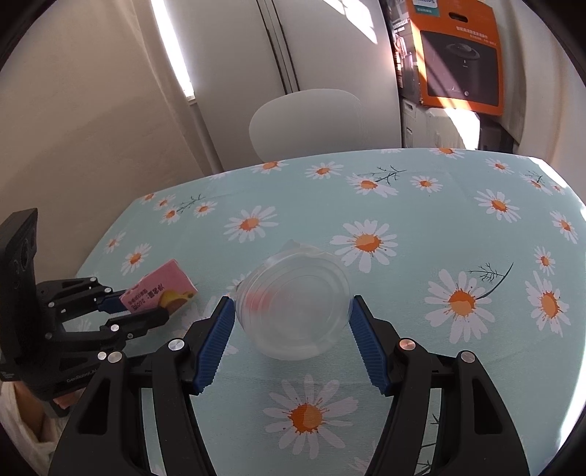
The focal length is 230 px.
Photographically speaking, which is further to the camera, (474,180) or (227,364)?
(474,180)

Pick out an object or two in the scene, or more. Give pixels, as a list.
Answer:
- clear round plastic cup [293,304]

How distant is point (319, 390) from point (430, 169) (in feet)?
0.962

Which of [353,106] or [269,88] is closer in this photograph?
[353,106]

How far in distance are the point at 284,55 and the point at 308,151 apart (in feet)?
1.761

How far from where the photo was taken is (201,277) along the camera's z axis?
0.213m

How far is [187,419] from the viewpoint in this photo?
0.138 ft

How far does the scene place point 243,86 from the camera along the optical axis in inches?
34.05

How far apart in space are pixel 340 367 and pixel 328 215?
0.154 m

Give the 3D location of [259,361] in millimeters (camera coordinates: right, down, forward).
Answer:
(-19, 80, 139)

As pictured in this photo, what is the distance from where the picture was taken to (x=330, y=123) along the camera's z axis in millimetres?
630

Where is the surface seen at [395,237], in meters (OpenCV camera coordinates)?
(0.097, -0.007, 0.188)

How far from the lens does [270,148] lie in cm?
70.5

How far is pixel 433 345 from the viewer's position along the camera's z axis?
11.3cm

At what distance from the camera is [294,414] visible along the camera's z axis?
10.8 centimetres

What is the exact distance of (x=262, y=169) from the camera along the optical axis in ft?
1.185

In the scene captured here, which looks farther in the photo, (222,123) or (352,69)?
(222,123)

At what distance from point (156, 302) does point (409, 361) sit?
177 millimetres
